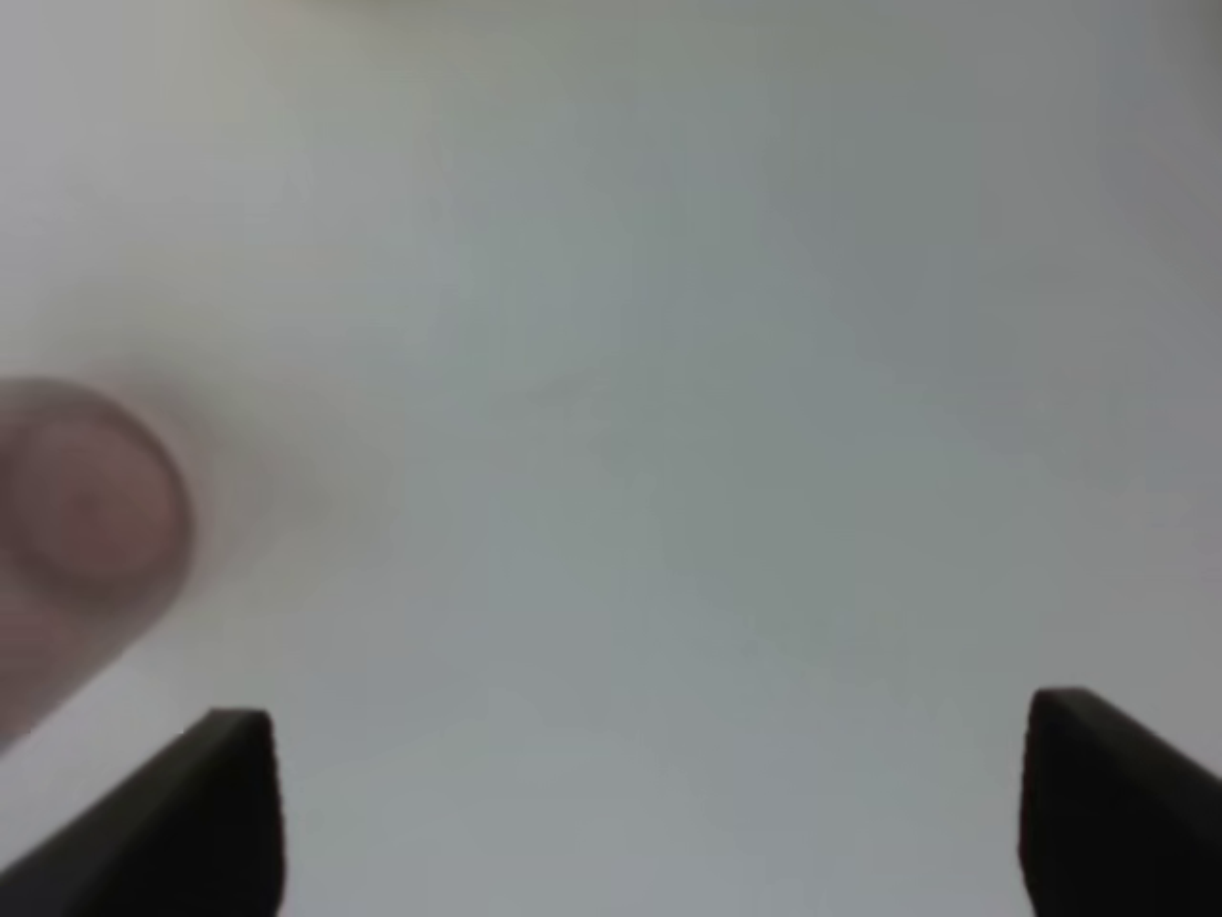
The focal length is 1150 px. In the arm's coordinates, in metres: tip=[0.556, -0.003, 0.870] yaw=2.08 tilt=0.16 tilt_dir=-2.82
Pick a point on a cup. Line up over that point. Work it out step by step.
Cup: pixel (86, 505)
Spot straight below the gripper: (605, 453)
Gap right in the image: about -0.116 m
Gap up in the image: about -0.009 m
Image right, in the arm's axes = (cos(yaw), sin(yaw)) = (cos(2.08), sin(2.08)) = (-0.487, 0.873)
Image up, in the arm's axes = (-sin(yaw), cos(yaw)) = (-0.873, -0.487)
Move = gap right * image right + gap up * image up = -0.116 * (-0.487, 0.873) + (-0.009) * (-0.873, -0.487) = (0.064, -0.097) m
Goal = tip + move = (0.556, -0.003) + (0.064, -0.097) = (0.620, -0.100) m
Length of the move = sqrt(0.064^2 + (-0.097)^2) = 0.116 m
Lined up before the move (within 0.02 m)? 0.116 >= 0.02, so no
